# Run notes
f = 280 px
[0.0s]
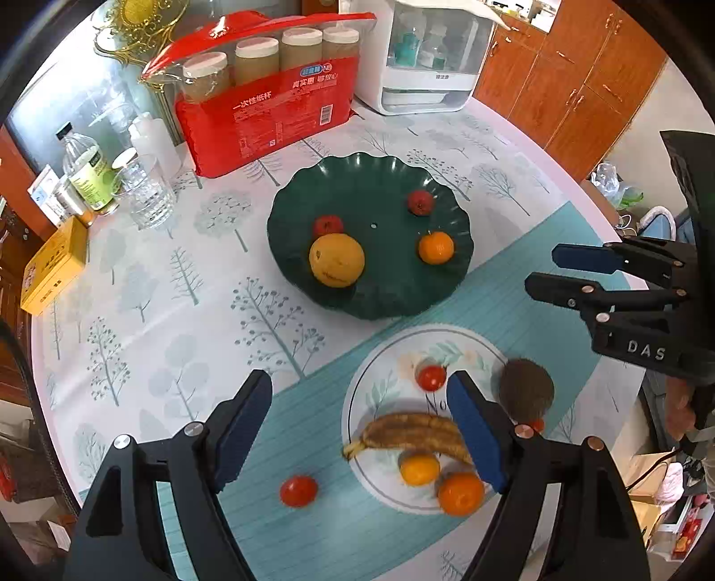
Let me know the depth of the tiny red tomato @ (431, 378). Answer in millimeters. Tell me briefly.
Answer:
245 mm, roughly.
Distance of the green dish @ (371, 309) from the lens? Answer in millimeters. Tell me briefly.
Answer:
About 269 mm from the camera.
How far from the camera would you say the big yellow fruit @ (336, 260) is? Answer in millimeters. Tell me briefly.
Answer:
250 mm.
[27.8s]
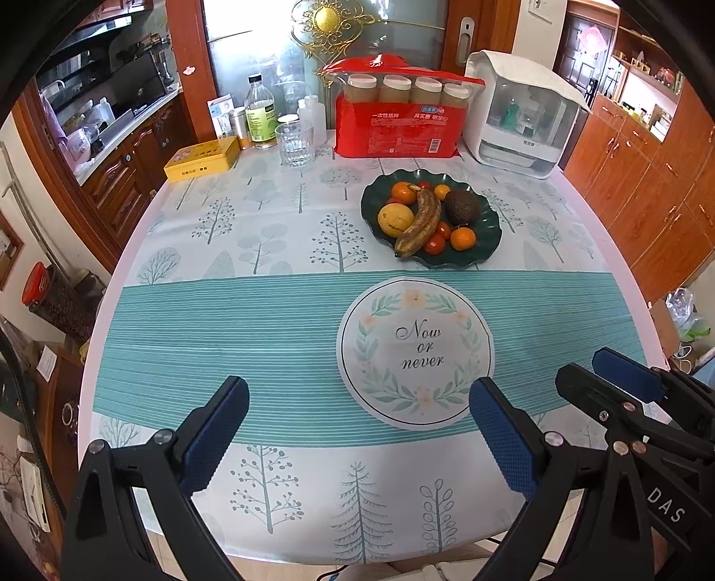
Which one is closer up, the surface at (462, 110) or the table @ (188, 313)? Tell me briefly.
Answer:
That's the table @ (188, 313).
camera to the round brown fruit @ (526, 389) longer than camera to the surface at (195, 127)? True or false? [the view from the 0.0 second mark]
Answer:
False.
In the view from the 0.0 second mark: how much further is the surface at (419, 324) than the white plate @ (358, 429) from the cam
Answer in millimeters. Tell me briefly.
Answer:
45 mm behind.
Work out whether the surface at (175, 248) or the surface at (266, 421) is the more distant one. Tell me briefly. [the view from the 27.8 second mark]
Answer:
The more distant is the surface at (175, 248).
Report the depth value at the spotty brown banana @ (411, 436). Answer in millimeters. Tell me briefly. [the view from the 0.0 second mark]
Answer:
Estimated at 214 mm.
